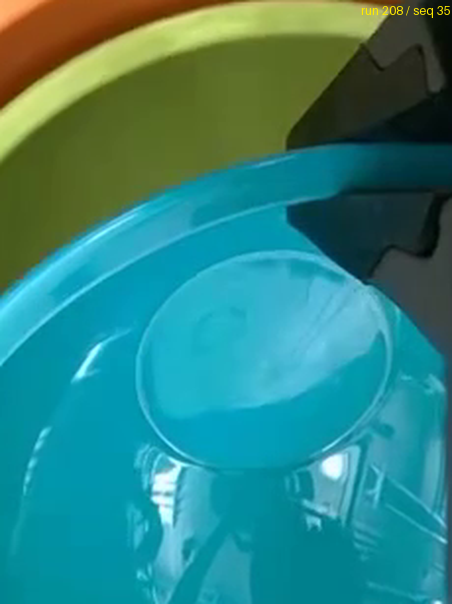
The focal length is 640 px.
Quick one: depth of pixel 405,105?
0.064 metres
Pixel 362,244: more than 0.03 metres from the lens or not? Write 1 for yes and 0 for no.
1
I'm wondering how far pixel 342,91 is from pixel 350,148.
0.007 metres
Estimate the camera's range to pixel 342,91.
0.079 metres
